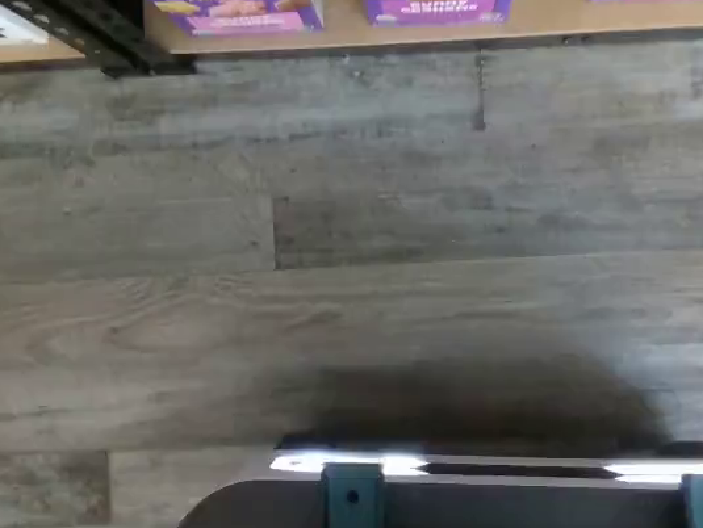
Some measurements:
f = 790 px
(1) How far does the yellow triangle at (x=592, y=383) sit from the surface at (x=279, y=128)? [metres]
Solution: I can't answer that: there isn't a yellow triangle in the photo.
(2) please estimate depth for the grey plank floor at (x=358, y=262)
[metres]
Solution: about 0.880m
